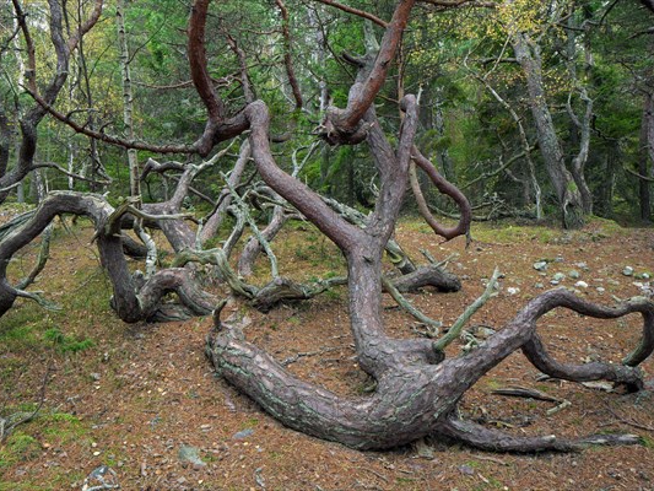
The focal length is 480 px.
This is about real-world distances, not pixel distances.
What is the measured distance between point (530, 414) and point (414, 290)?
10.3ft

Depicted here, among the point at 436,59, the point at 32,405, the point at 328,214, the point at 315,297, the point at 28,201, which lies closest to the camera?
the point at 32,405

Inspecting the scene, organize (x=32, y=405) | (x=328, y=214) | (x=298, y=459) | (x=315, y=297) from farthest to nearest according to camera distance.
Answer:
(x=315, y=297), (x=328, y=214), (x=32, y=405), (x=298, y=459)

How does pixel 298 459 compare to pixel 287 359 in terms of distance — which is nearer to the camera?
pixel 298 459

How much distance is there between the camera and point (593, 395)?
4404 millimetres

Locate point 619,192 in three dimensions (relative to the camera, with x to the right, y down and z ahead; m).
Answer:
(10.15, -1.86, 17.07)

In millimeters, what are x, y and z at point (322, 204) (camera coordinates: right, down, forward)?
(-58, -464, 5449)

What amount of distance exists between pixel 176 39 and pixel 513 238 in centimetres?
876

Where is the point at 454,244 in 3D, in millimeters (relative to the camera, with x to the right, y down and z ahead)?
(2613, -13, 9981)

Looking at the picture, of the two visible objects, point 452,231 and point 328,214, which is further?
point 452,231

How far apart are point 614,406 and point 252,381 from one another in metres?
3.09

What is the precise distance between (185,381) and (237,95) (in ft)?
25.8

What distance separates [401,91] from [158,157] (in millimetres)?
6404

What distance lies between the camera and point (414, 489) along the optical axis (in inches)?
125

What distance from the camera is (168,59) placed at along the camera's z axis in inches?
445

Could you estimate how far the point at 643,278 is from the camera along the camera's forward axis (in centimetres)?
772

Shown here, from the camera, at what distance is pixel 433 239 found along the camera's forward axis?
411 inches

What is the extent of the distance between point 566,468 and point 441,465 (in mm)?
845

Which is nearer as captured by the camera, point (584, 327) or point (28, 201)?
point (584, 327)

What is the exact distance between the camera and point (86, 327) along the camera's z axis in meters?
5.65

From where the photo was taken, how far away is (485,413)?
4124mm

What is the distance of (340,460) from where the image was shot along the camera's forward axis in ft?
11.2

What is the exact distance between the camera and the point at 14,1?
491 centimetres
